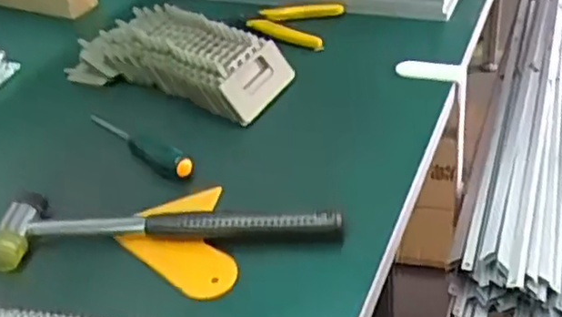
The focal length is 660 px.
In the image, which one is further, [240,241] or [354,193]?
[354,193]

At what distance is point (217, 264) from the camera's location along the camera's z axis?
0.434m

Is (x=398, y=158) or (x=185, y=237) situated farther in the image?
(x=398, y=158)

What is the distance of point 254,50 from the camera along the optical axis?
0.583 metres

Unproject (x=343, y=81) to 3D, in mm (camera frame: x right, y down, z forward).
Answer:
(58, -72, 611)

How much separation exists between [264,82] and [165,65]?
8.8 centimetres

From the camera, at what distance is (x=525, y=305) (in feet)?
1.889

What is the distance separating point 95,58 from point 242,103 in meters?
0.169

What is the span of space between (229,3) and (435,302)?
76.3cm

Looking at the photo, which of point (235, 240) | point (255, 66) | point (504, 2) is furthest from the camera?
point (504, 2)

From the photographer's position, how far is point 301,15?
70.5 centimetres

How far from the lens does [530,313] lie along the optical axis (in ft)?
1.883

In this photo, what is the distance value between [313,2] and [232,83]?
0.196 metres

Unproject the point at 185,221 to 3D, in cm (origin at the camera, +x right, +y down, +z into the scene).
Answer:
(-6.5, 4.3, 45.3)

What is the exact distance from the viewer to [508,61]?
811 mm

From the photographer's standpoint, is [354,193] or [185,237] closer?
[185,237]

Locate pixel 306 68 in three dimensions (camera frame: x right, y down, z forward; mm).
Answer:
(25, -85, 619)

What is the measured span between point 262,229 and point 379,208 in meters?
0.230

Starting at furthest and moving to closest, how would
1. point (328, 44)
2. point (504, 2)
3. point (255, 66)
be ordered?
point (504, 2)
point (328, 44)
point (255, 66)

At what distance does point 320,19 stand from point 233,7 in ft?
0.447

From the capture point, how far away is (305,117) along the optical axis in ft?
2.009

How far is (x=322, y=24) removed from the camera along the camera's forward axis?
69.2 centimetres

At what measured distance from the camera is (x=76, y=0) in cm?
75.5
